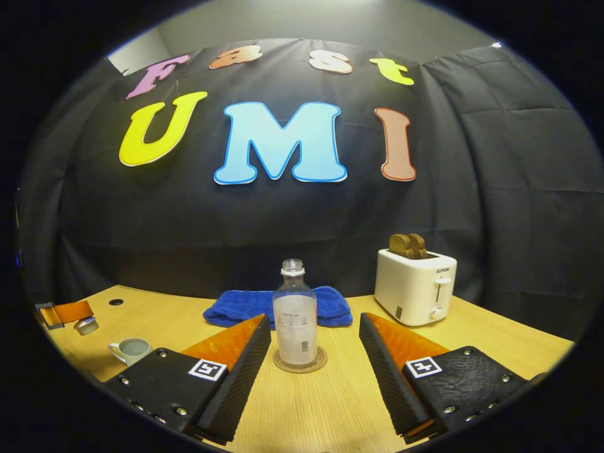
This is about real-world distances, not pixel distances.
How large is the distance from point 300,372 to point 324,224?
404 millimetres

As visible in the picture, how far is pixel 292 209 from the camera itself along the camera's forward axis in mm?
515

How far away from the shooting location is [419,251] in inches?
15.30

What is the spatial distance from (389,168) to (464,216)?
340mm

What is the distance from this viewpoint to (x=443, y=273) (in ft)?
0.993

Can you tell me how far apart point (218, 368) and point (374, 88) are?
902 mm

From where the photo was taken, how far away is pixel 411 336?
94 mm

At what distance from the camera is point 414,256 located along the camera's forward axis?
1.280 ft

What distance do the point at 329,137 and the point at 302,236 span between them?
333mm

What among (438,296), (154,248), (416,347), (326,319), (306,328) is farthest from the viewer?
(154,248)

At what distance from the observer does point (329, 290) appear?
1.632 feet

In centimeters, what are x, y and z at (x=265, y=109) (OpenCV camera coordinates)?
(-11.8, -40.6, 51.1)

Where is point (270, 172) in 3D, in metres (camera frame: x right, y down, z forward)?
(-0.083, -0.162, 0.505)

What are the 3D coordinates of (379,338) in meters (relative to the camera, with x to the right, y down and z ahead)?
(0.046, 0.078, 0.098)

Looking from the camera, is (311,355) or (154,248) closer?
(311,355)

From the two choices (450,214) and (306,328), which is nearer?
(306,328)

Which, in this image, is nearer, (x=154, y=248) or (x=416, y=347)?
(x=416, y=347)

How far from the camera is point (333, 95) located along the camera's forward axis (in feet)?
1.784

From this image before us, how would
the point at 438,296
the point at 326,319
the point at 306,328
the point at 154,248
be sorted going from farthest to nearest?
1. the point at 154,248
2. the point at 326,319
3. the point at 438,296
4. the point at 306,328

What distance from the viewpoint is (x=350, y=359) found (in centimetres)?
25.3

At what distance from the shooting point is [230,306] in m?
0.408

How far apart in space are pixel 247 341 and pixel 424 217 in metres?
0.659

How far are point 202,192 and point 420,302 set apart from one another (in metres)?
0.591
